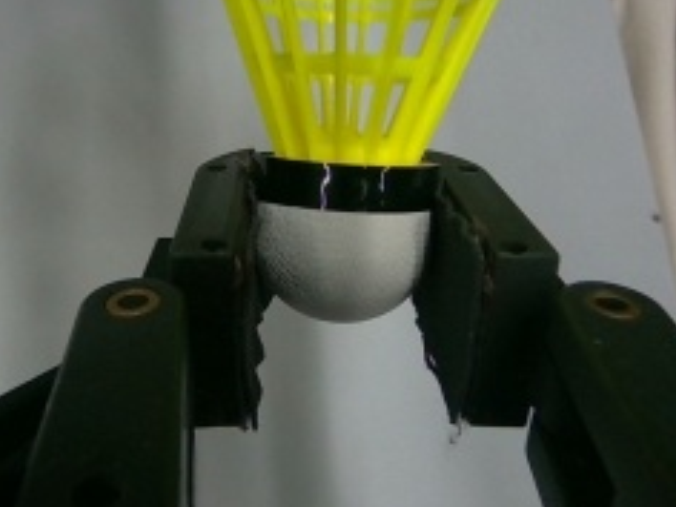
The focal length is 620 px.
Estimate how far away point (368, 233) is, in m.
0.089
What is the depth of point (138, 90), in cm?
20.9
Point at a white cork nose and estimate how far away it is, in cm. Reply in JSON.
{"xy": [342, 259], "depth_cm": 8.8}
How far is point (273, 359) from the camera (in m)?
0.185
